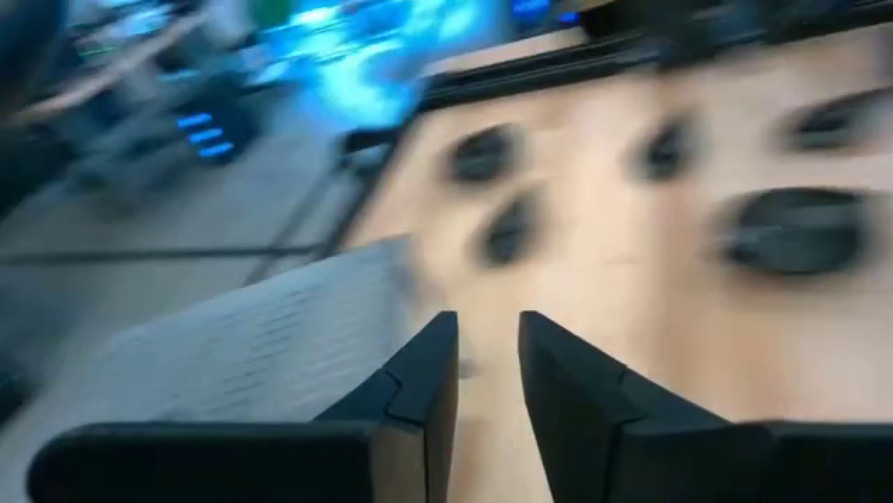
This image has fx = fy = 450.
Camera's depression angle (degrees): 40
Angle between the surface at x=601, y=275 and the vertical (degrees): 90
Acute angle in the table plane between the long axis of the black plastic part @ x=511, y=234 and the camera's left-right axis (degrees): 55
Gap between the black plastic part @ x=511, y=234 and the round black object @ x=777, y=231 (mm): 160
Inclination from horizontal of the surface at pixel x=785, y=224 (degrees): 10
